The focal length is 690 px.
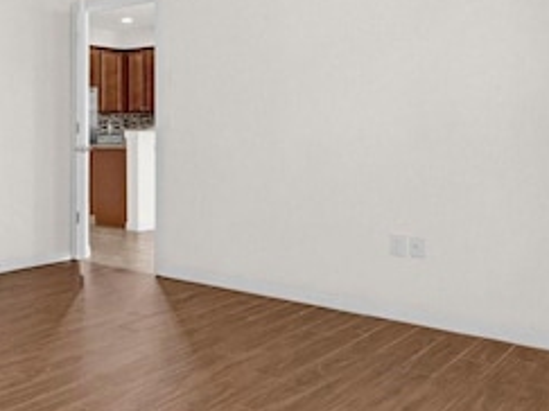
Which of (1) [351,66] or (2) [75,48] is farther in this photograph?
(2) [75,48]

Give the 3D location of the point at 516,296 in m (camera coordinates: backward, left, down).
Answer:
(-4.25, -1.27, 0.48)

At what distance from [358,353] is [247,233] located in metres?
1.50

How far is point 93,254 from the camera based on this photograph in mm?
6378

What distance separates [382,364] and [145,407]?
4.35 ft

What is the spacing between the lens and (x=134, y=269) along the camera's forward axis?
572 centimetres

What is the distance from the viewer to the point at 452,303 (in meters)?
4.43

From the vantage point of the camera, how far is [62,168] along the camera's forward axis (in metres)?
5.91

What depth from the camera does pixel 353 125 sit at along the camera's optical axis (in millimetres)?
4645

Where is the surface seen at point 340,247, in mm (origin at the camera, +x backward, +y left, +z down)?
(-4762, -388, 260)

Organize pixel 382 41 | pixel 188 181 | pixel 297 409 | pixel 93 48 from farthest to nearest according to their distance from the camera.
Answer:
pixel 93 48, pixel 188 181, pixel 382 41, pixel 297 409

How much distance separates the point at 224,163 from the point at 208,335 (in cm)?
157

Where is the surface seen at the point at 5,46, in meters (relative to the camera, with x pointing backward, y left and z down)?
(-5.30, 2.21, -1.31)

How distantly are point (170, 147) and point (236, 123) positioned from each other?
0.65m

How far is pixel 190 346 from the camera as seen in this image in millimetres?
3782

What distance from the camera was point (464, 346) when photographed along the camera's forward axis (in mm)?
4137

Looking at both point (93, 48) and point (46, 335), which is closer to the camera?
point (46, 335)

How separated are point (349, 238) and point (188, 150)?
143 centimetres

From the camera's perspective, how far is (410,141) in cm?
447

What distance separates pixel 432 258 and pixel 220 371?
1634 mm

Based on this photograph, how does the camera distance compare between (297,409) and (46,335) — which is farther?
(46,335)

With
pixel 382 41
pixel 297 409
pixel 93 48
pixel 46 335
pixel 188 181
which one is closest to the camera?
pixel 297 409

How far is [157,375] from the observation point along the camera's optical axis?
10.8 ft
